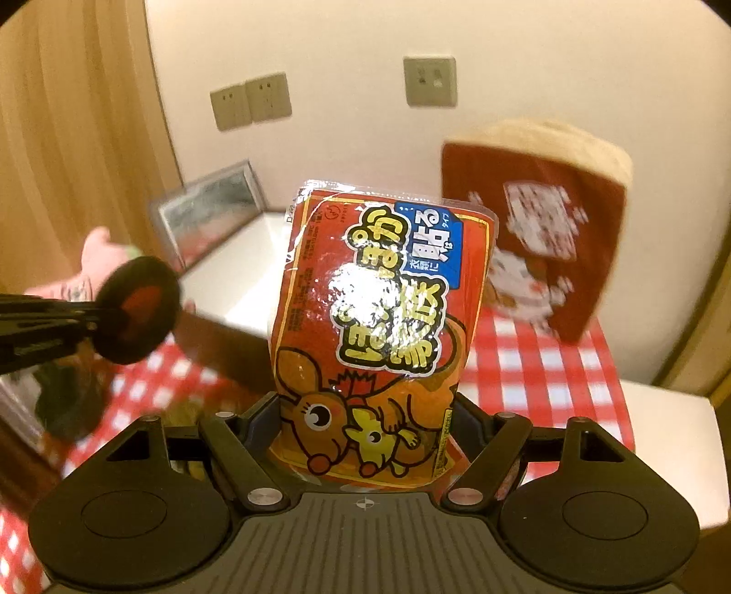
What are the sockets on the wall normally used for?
They are used to plug in electrical devices and give them power.

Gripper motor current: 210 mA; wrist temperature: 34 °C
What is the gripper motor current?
The gripper motor current is 210 mA.

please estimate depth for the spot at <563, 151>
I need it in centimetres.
29.0 centimetres.

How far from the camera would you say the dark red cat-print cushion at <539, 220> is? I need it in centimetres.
33.0 centimetres.

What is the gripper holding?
A shiny packet with cartoon animals

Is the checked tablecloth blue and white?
No, the checked tablecloth is red and white.

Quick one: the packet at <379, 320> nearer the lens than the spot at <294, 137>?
Yes.

